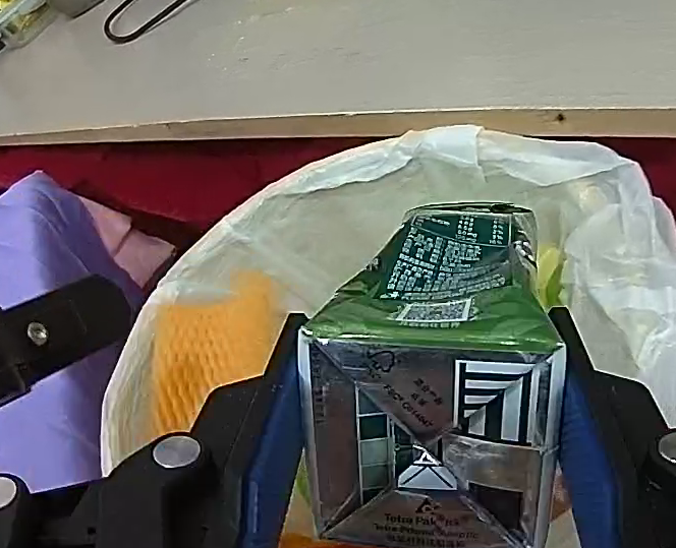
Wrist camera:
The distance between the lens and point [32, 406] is 0.366 metres.
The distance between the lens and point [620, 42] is 0.260 metres.
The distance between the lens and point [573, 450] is 0.091 metres.
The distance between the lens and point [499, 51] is 0.298 metres.
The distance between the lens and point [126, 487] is 0.077 metres.
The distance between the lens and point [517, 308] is 0.108 metres.
